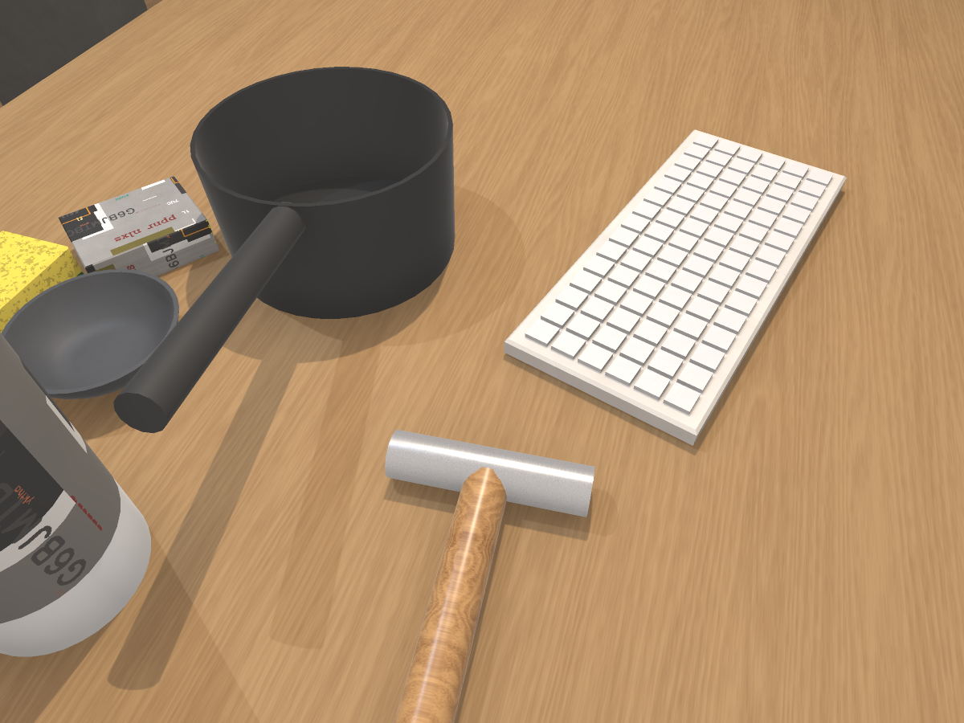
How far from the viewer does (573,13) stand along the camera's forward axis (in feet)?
2.591

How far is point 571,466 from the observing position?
1.193 ft

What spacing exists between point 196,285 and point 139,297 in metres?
0.042

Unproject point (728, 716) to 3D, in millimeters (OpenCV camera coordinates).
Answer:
(109, 157, 307)

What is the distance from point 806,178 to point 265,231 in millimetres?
417

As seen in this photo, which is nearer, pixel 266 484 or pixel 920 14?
pixel 266 484

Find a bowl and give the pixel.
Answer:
(92, 331)

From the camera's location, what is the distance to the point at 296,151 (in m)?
0.545

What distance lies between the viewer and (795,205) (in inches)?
20.63

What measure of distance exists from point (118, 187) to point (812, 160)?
586 mm

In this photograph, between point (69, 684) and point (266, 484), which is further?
point (266, 484)

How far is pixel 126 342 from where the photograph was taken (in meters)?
0.454

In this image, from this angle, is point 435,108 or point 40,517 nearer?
point 40,517

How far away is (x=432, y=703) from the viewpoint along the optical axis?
288 mm

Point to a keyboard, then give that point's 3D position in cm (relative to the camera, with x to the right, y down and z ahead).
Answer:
(680, 283), at (13.4, -5.3, 46.7)

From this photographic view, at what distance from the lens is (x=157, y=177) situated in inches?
23.05

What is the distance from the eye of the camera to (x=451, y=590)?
0.320m

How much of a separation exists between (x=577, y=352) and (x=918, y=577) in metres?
0.213

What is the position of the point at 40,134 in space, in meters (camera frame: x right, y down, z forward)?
(-0.403, -0.207, 0.632)
